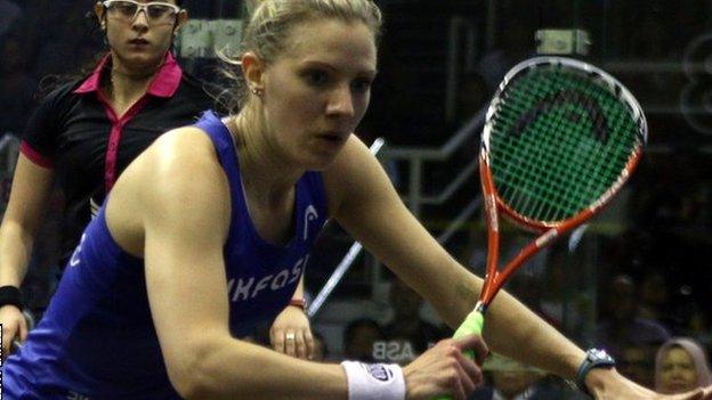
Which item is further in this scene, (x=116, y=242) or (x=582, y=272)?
(x=582, y=272)

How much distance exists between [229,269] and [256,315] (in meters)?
0.31

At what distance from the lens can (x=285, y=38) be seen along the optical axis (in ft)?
17.9

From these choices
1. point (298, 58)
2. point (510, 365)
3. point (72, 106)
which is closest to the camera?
point (298, 58)

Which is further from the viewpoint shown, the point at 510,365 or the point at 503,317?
the point at 510,365

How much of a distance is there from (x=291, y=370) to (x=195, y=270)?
0.21 metres

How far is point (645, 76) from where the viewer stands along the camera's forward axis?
11839 mm

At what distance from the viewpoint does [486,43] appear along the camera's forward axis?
468 inches

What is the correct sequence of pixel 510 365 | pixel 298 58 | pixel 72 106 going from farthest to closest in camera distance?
1. pixel 510 365
2. pixel 72 106
3. pixel 298 58

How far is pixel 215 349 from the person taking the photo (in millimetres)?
5099

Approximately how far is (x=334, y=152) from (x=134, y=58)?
2.61m

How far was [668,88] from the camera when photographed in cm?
1184

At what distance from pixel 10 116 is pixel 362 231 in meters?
6.41

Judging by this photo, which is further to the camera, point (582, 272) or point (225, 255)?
point (582, 272)

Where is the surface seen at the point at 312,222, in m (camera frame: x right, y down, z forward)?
(-0.07, 0.04, 5.80)

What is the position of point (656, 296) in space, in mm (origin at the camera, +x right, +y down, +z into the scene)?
(1001, 323, 11811)

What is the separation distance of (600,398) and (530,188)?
0.95 meters

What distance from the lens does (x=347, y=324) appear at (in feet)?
39.4

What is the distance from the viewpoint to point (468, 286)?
19.8ft

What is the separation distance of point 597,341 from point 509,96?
512 cm

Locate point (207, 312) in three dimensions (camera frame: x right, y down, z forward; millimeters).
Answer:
(-217, 164, 5163)

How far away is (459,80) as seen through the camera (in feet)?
39.3

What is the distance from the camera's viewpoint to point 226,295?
523 cm
